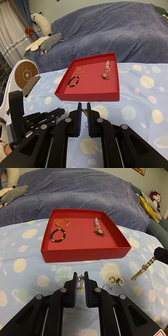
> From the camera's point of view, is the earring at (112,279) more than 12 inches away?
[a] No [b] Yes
[a] No
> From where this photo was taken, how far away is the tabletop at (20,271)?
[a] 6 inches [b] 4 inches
[a] 6 inches
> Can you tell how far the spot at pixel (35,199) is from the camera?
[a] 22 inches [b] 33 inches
[a] 22 inches
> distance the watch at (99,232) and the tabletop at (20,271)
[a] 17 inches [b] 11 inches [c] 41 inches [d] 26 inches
[b] 11 inches
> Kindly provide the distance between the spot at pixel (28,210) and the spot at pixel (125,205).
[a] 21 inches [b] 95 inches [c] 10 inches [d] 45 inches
[d] 45 inches
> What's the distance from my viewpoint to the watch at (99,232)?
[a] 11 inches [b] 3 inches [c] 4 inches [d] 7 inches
[a] 11 inches
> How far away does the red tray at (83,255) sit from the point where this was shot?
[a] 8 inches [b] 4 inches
[a] 8 inches
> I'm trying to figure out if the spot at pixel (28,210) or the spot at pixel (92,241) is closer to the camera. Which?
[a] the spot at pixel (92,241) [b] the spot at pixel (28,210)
[a] the spot at pixel (92,241)
